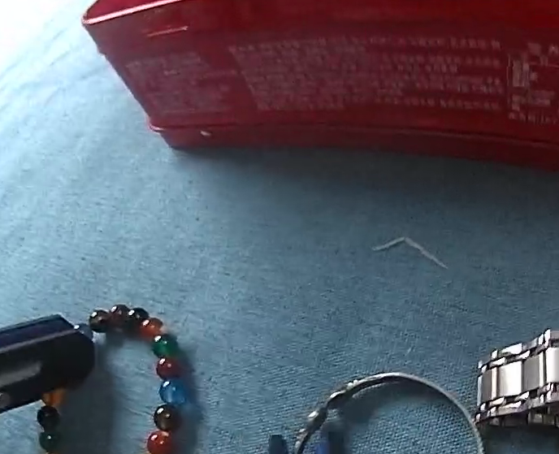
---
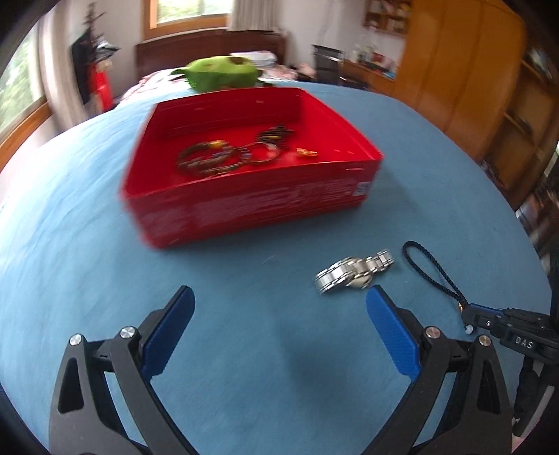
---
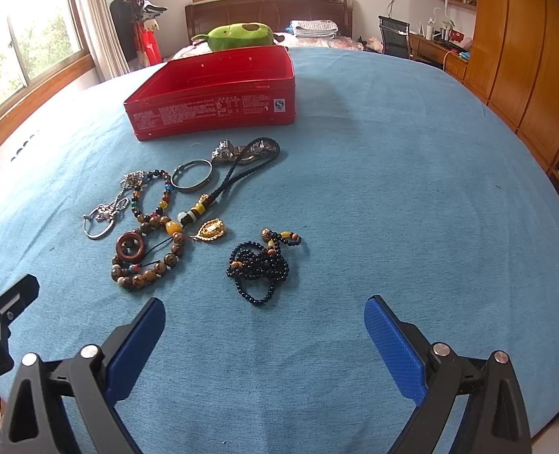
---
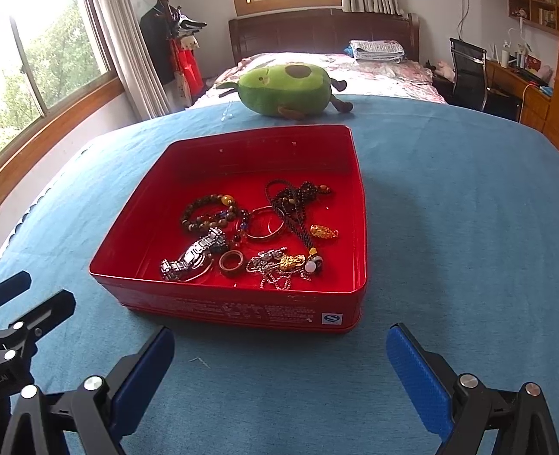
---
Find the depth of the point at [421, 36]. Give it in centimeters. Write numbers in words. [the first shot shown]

twelve centimetres

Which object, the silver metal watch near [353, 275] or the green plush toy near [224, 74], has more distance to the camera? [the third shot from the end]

the green plush toy

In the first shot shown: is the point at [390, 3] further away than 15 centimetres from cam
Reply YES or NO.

NO

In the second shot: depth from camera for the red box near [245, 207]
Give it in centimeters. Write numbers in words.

nineteen centimetres

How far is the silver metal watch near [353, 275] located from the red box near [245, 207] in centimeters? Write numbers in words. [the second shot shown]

eleven centimetres

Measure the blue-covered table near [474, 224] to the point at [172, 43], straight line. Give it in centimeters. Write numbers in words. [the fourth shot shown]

two hundred forty-four centimetres

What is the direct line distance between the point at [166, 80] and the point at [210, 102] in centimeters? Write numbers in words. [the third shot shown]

twenty-three centimetres

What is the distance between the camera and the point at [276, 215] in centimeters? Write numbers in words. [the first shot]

sixteen centimetres

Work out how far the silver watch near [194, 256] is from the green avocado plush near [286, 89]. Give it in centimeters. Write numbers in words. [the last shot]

thirty-four centimetres

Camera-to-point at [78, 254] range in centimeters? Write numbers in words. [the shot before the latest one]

twenty centimetres

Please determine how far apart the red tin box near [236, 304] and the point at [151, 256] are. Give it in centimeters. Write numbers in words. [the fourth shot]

seventeen centimetres

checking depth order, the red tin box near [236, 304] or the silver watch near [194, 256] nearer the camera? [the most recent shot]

the red tin box

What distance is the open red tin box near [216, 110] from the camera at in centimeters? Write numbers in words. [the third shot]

thirty centimetres

